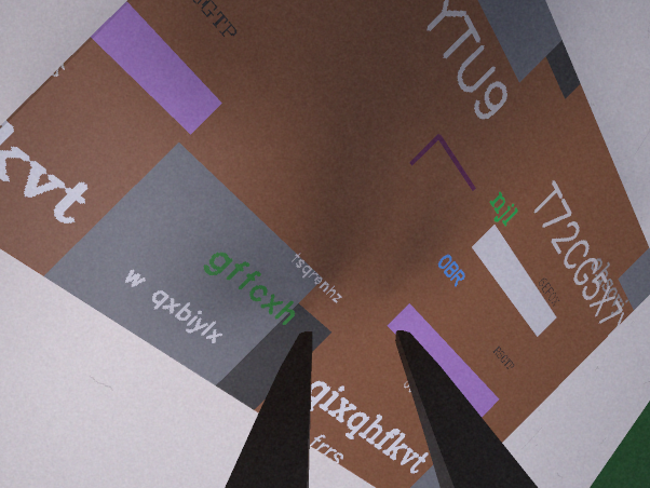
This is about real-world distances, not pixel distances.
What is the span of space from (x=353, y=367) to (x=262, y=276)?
0.177ft

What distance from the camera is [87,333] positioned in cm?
14.5

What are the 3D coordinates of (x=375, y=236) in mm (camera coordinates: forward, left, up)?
(127, -18, 2)

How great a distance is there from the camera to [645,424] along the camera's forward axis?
2.07 metres

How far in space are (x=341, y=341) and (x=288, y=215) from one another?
5.4 centimetres

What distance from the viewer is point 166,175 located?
10.0 centimetres

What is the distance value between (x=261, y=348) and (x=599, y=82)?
21.1cm

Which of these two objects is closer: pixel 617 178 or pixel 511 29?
pixel 511 29

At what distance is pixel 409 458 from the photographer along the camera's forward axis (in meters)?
0.17

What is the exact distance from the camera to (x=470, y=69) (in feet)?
0.39

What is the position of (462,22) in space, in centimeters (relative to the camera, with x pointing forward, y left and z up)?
(11.4, -4.3, 7.0)

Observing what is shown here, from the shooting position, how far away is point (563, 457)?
0.924 feet

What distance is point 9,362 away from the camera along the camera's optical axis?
13.9cm

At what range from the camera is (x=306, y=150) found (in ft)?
0.36

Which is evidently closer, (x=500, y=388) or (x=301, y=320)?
(x=301, y=320)

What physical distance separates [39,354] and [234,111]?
127 millimetres

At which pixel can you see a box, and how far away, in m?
(329, 198), 0.117 m

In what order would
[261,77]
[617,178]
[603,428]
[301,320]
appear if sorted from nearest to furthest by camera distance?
[261,77] → [301,320] → [617,178] → [603,428]
